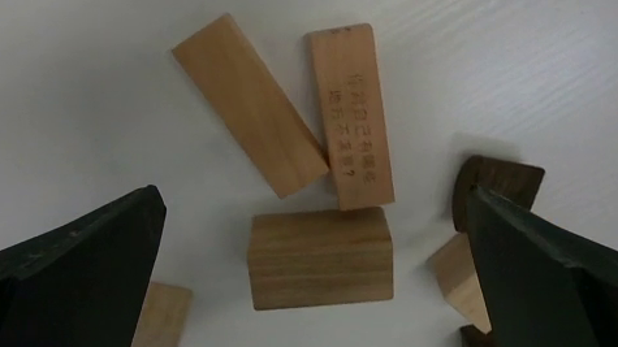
Operator: Which way should the wrist shift in the image, left or right, to go from hovering above the light tan block at (217,57) to hovering above the dark brown block at (509,178)?
A: right B: left
Robot: A: right
Operator: Suppose the image is rotated so its left edge becomes the top edge. Would the dark brown block at (509,178) be above or below the light tan block at (217,57)?
A: below B: above
Robot: A: below
